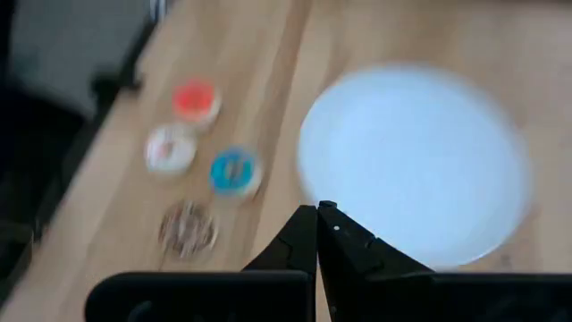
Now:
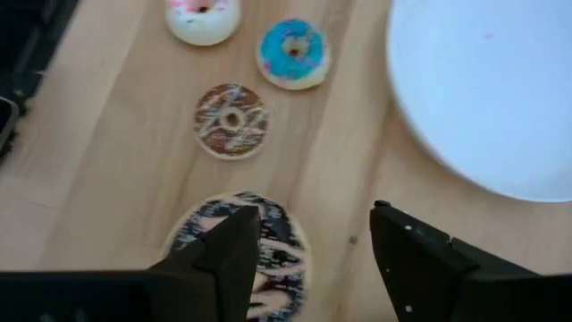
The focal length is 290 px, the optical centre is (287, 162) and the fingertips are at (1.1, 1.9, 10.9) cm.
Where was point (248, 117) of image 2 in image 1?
[201, 222]
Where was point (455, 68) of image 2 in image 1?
[360, 165]
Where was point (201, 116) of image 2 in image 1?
[166, 225]
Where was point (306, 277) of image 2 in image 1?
out of view
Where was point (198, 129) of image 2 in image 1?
[163, 236]
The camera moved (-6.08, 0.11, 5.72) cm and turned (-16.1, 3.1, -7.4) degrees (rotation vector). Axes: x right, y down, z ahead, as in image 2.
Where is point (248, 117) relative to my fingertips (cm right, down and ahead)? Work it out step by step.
In image 1: (201, 222)
Lens distortion: small
With the camera's turn undone = (201, 222) rotated by (16.1, -3.1, 7.4) degrees = (183, 128)
Disparity in x = 183 - 248 = -65 px
Pixels from centre = 183 - 287 = -104 px
Depth = (focal length × move right - pixels from centre × move ahead) / disparity = (290 × (-6.08) - (-104) × 5.72) / (-65) = (-1763.2 - (-594.88)) / (-65) = -1168.32 / (-65) = 18.0 cm
Right of the camera = (x - centre x) × depth / focal length = (248 - 287) × 18.0 / 290 = -2.4 cm
Down from the camera = (y - centre y) × depth / focal length = (117 - 162) × 18.0 / 290 = -2.8 cm
From the fingertips = (right, down, depth) - fingertips = (-2.4, -2.8, 18.0) - (1.1, 1.9, 10.9) = (-3.5, -4.7, 7.1) cm
Is that point where the fingertips would close? no
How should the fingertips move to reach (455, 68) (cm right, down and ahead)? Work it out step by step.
In image 1: (360, 165)
Lens distortion: small
With the camera's turn undone = (360, 165) rotated by (16.1, -3.1, 7.4) degrees = (350, 91)
Disparity in x = 350 - 455 = -105 px
Pixels from centre = 350 - 287 = 63 px
Depth = (focal length × move right - pixels from centre × move ahead) / disparity = (290 × (-6.08) - 63 × 5.72) / (-105) = (-1763.2 - 360.36) / (-105) = -2123.56 / (-105) = 20.2 cm
Right of the camera ≈ 11.8 cm
Down from the camera ≈ -6.7 cm
From the fingertips = (right, down, depth) - fingertips = (11.8, -6.7, 20.2) - (1.1, 1.9, 10.9) = (10.7, -8.6, 9.3) cm
Is that point where the fingertips would close? no
